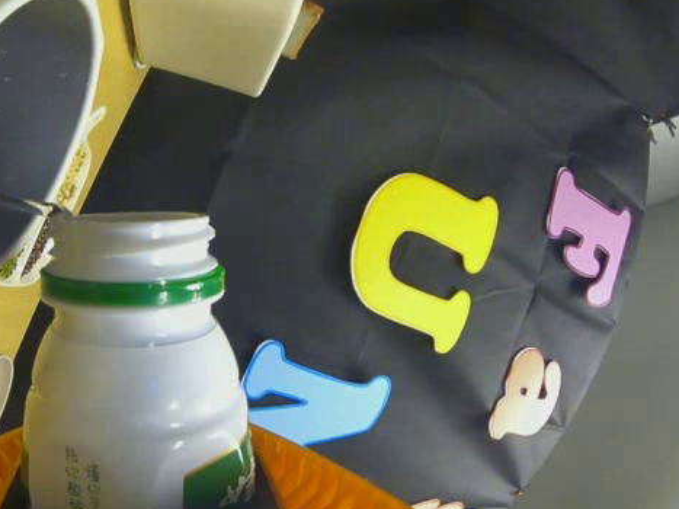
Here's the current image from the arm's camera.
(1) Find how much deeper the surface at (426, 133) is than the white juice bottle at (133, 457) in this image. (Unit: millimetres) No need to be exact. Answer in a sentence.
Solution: Relative to the white juice bottle at (133, 457), the surface at (426, 133) is further back by 869 mm.
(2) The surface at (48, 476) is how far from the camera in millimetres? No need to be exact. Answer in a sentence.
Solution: The camera sees the surface at (48, 476) at a depth of 80 mm.
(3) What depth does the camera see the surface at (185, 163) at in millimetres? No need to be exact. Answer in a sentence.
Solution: The camera is separated from the surface at (185, 163) by 727 mm.
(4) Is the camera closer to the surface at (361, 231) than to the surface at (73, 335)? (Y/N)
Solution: N
